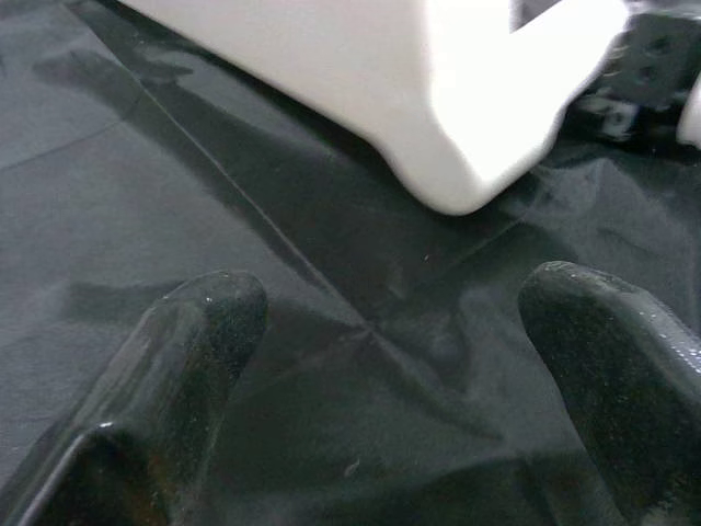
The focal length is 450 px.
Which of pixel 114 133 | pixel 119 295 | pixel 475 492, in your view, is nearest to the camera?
pixel 475 492

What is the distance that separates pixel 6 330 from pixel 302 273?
0.341 ft

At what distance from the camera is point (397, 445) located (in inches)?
4.97

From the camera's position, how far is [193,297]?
0.251 feet

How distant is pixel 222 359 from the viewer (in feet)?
0.259

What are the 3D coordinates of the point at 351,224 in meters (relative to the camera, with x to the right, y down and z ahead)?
(-0.001, -0.015, 0.180)

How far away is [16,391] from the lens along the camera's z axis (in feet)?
0.455

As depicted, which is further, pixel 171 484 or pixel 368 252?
pixel 368 252

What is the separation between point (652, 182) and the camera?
185 millimetres

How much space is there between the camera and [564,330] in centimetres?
8.4

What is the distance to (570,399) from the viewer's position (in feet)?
0.273

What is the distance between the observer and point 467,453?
12.3cm

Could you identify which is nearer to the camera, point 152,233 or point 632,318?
point 632,318

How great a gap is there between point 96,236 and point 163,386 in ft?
0.477

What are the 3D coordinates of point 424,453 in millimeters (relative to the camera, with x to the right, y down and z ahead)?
(20, 53, 124)

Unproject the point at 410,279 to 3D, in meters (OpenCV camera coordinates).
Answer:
(0.021, 0.006, 0.165)

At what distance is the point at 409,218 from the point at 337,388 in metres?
0.075

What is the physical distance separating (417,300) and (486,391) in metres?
0.039

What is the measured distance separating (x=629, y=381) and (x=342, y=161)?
0.155 m

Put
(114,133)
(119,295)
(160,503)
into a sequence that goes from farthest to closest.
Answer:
(114,133), (119,295), (160,503)

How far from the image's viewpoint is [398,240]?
0.573 feet

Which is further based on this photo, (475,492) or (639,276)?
(639,276)

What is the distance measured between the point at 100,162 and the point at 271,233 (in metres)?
0.098
